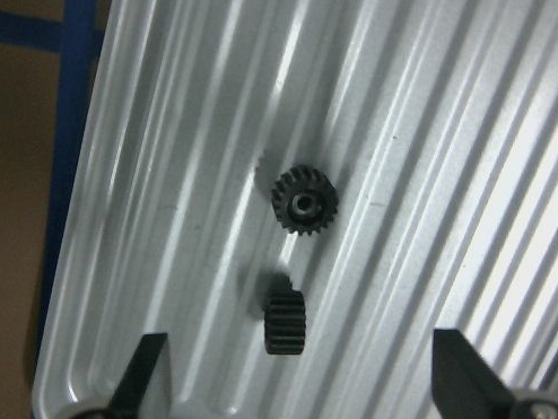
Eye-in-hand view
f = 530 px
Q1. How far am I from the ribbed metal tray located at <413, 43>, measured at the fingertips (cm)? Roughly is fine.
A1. The distance separating the ribbed metal tray from the fingertips is 10 cm.

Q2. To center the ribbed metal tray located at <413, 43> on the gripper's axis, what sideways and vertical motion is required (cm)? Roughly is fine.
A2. The alignment correction needed for the ribbed metal tray located at <413, 43> in the tool frame is 4 cm right and 9 cm up.

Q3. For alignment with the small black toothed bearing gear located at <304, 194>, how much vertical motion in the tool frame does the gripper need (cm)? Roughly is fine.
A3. The up/down offset of the small black toothed bearing gear located at <304, 194> from the tool axis, in the gripper frame, is 5 cm up.

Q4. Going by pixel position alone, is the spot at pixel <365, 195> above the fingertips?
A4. Yes.

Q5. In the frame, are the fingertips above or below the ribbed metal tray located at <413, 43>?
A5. The fingertips appear below the ribbed metal tray located at <413, 43> in the frame.

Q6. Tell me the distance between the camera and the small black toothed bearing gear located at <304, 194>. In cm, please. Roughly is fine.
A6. The camera sees the small black toothed bearing gear located at <304, 194> at a depth of 17 cm.

